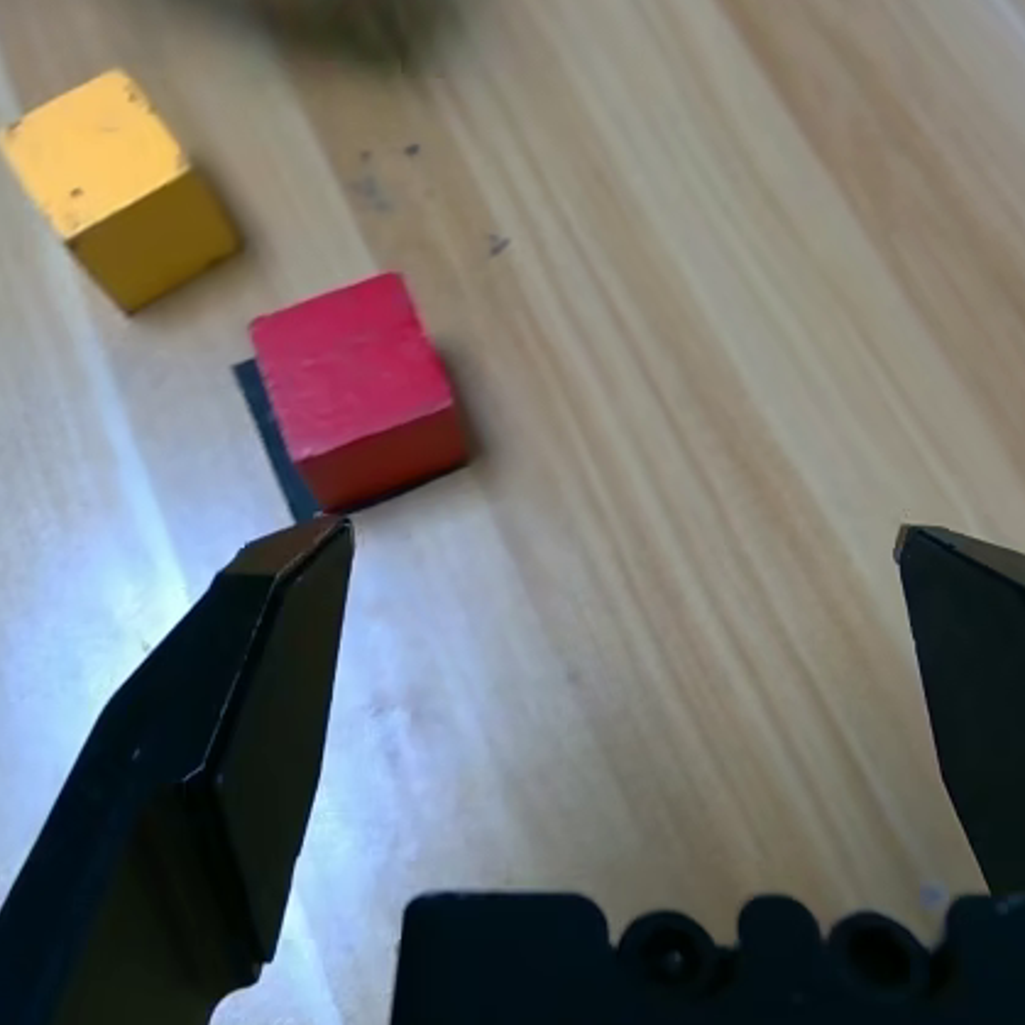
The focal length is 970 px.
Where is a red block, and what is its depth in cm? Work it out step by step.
Location: (355, 385)
Edges: (324, 295), (396, 493)
Span in the image = sqrt((396 - 324)^2 + (493 - 295)^2) = 211 px
Physical span: about 5.4 cm
Distance = focal length * physical span / span in the image = 970 * 5.4 / 211 = 24.8 cm
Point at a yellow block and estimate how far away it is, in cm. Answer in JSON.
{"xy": [118, 187], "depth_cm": 24.4}
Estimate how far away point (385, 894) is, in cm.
22.7
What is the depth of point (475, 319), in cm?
27.6
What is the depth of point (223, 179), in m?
0.29
